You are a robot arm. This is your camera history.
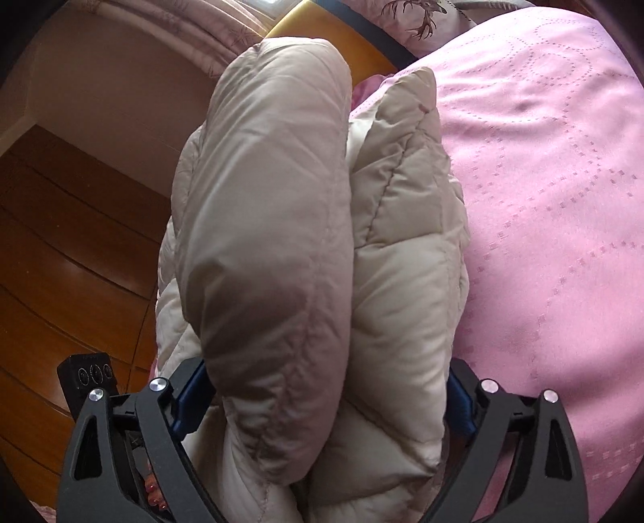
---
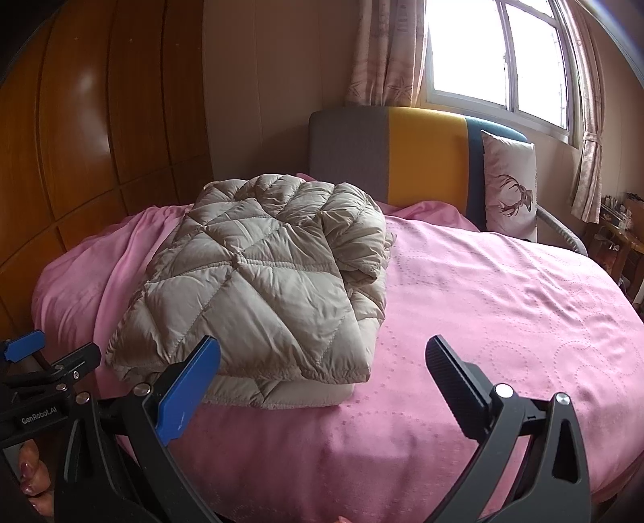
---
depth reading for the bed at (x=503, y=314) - 26.6cm.
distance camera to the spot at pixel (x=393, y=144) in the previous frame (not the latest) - 8.4cm.
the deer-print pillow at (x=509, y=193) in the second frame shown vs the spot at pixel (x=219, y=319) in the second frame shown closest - The spot at pixel (x=219, y=319) in the second frame shown.
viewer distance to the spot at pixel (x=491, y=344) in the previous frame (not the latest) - 9.3cm.
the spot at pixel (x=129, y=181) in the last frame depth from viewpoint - 97.5cm.
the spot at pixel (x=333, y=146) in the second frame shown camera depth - 100.9cm.
